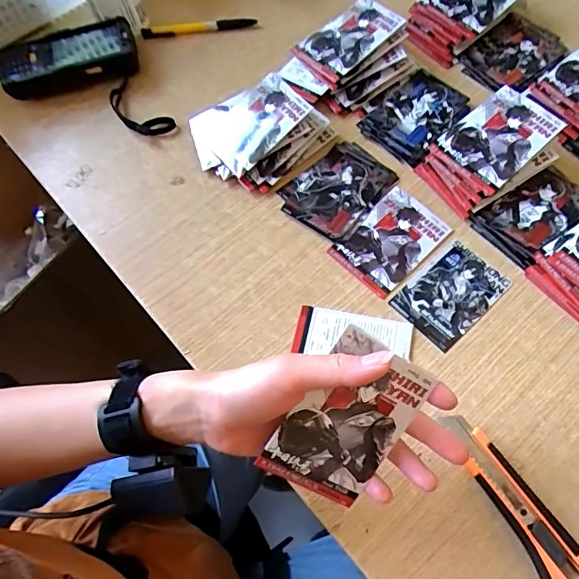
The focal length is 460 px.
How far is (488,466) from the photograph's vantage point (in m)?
0.343

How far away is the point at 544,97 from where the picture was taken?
0.506 meters

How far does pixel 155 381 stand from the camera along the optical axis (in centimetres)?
30.6

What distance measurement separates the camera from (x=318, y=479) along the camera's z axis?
290 mm

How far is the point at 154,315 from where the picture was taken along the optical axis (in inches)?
17.50

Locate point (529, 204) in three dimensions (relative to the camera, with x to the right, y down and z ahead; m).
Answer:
(0.239, -0.084, 0.448)

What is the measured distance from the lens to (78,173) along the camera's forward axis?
1.732 ft

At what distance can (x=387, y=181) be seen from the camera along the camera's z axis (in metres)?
0.483

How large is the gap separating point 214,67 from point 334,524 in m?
0.582

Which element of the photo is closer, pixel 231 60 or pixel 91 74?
pixel 91 74

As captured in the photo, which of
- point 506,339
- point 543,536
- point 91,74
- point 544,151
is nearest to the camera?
point 543,536

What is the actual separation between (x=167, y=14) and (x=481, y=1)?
0.438 metres

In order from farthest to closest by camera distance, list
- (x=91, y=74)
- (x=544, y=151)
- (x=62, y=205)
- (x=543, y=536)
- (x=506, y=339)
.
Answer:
(x=91, y=74), (x=62, y=205), (x=544, y=151), (x=506, y=339), (x=543, y=536)

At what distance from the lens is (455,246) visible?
1.456 feet

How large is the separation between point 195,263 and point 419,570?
1.085 ft

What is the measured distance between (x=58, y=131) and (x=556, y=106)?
0.570 m

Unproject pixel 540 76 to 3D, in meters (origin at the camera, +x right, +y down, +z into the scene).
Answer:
(0.285, -0.241, 0.520)

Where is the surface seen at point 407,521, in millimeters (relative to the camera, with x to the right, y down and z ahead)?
(92, 180, 344)

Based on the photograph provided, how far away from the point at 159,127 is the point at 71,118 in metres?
0.120

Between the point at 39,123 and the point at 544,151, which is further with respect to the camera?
the point at 39,123

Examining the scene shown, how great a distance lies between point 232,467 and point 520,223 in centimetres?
44.6

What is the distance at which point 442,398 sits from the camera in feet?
0.943
